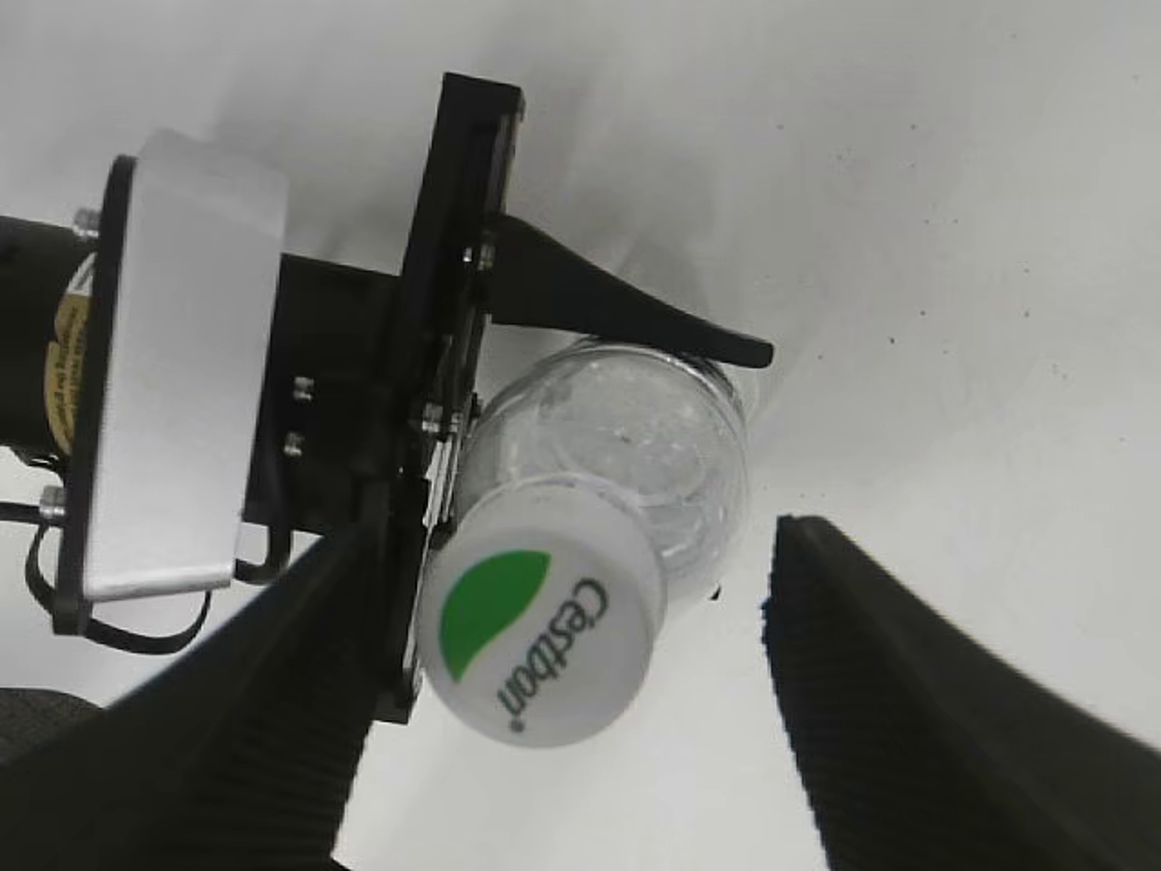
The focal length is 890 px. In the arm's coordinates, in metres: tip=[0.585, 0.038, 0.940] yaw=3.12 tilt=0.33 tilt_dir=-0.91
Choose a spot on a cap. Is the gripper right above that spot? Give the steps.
Cap: at (537, 619)
Going straight down, the gripper lands at: (576, 589)
Gap right in the picture ≈ -0.003 m
Gap up in the picture ≈ -0.001 m
Picture right, in the arm's axes = (cos(yaw), sin(yaw)) = (cos(3.12), sin(3.12)) = (-1.000, 0.022)
Picture up, in the arm's axes = (-sin(yaw), cos(yaw)) = (-0.022, -1.000)
Move = gap right × picture right + gap up × picture up = -0.003 × (-1.000, 0.022) + (-0.001) × (-0.022, -1.000) = (0.003, 0.001) m
New position = tip + move = (0.585, 0.038) + (0.003, 0.001) = (0.588, 0.039) m
Distance to move = √(0.003² + 0.001²) = 0.003 m
Lined up (within 0.02 m)? 0.003 < 0.02, so yes
